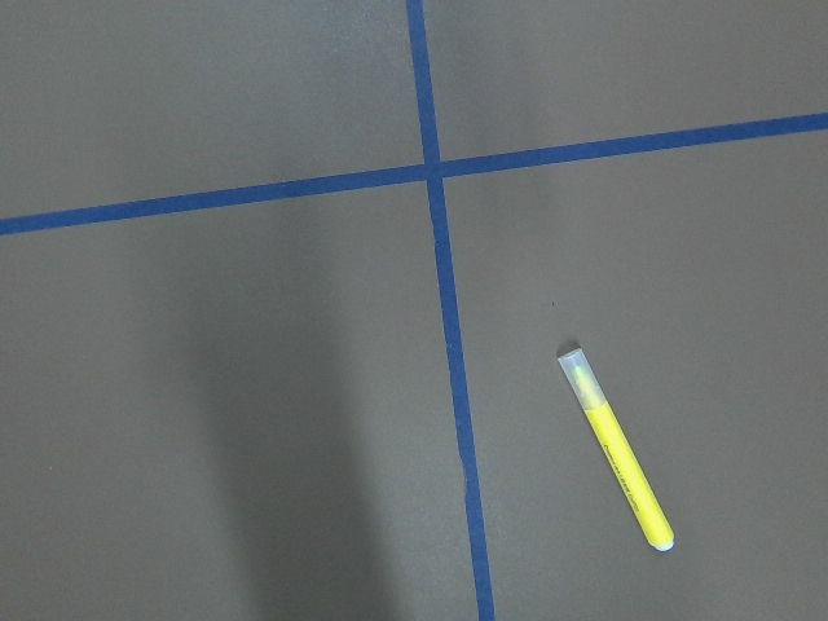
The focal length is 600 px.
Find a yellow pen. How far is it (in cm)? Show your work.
Location: (619, 452)
Edge pixels: (567, 349), (667, 551)
Size in pixels = √((667 − 567)² + (551 − 349)²) = 225 px
Real size ≈ 13.7 cm
Depth = focal length × real size / size in pixels = 600 × 13.7 / 225 = 36.5 cm
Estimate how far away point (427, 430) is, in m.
0.377
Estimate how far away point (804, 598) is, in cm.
37.5
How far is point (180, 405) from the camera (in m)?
0.380
